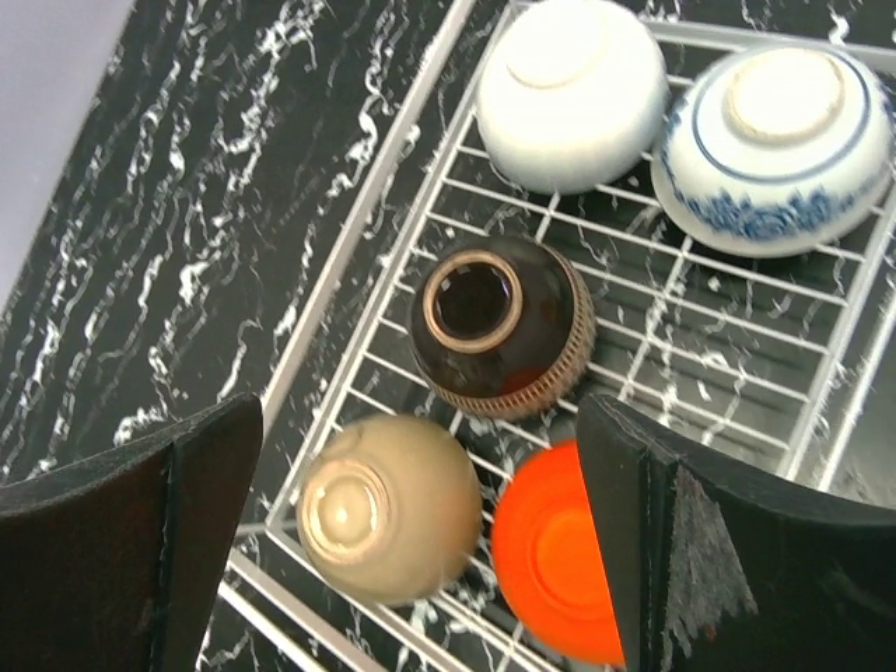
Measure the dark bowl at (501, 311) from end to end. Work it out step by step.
Actual size ≈ 10.1 cm
Opposite edges: (409, 327), (594, 327)
Size in the image = 594 − 409 = 185 px
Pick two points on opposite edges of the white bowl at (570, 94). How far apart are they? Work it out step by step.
Actual size ≈ 10.6 cm
Opposite edges: (478, 97), (665, 97)
Size in the image = 665 − 478 = 187 px
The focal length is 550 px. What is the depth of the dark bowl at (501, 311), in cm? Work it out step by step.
Depth = focal length × actual size / size in the image = 550 × 10.1 / 185 = 30.0 cm
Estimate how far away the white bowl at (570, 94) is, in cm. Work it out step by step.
Depth = focal length × actual size / size in the image = 550 × 10.6 / 187 = 31.2 cm
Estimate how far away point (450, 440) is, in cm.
32.0
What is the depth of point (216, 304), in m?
0.492
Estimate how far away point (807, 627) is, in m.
0.063
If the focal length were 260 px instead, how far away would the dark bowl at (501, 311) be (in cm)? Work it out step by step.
Depth = focal length × actual size / size in the image = 260 × 10.1 / 185 = 14.2 cm
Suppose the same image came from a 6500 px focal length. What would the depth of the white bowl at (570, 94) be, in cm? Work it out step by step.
Depth = focal length × actual size / size in the image = 6500 × 10.6 / 187 = 368.4 cm
